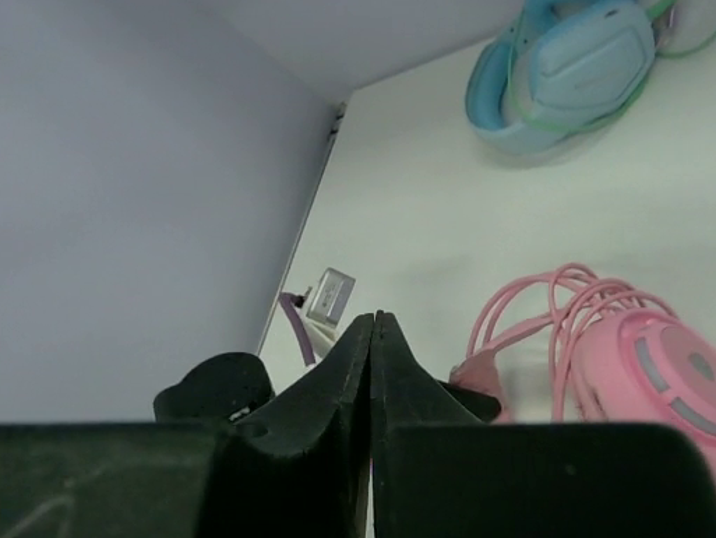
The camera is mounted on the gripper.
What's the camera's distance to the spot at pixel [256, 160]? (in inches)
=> 34.0 inches
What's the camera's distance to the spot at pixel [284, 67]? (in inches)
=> 35.3 inches
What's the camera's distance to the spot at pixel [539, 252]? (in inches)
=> 19.8 inches
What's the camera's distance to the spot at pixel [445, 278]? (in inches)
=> 22.7 inches
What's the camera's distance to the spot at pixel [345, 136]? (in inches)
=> 33.9 inches
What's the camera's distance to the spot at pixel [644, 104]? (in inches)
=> 19.0 inches
